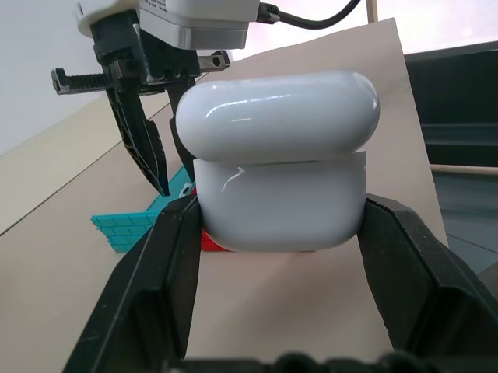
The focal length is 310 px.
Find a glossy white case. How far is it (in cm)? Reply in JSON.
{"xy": [278, 159], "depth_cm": 7.7}
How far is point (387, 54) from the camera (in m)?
0.402
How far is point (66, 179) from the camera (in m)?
0.383
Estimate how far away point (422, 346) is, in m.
0.065
